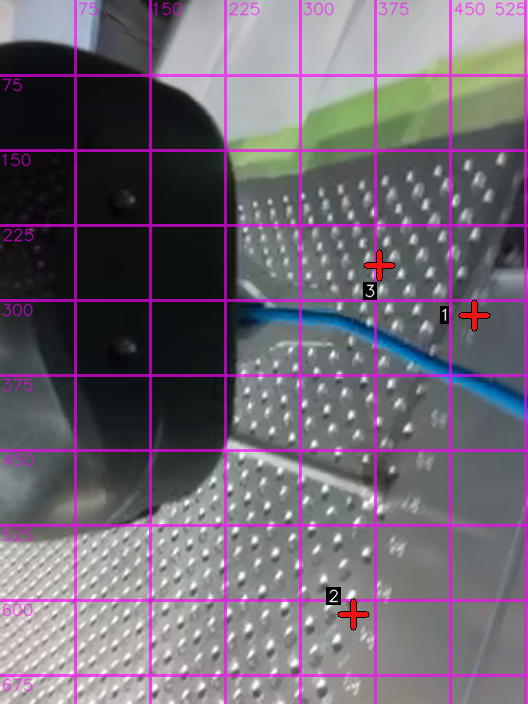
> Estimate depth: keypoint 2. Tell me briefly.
29.6 centimeters or so.
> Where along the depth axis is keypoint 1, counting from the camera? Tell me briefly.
Roughly 30.5 centimeters from the viewpoint.
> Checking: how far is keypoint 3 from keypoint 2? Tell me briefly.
The distance is about 18.3 centimeters.
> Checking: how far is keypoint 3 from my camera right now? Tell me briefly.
The depth is 37.0 centimeters.
